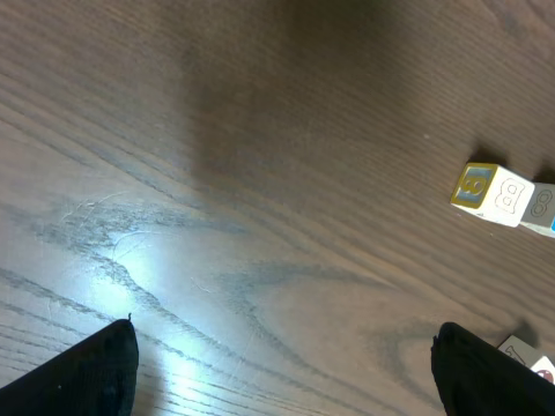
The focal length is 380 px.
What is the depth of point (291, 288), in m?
0.236
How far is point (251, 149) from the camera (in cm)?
21.7
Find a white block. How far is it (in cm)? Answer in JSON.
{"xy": [493, 194], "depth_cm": 22.2}
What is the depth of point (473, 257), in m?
0.260
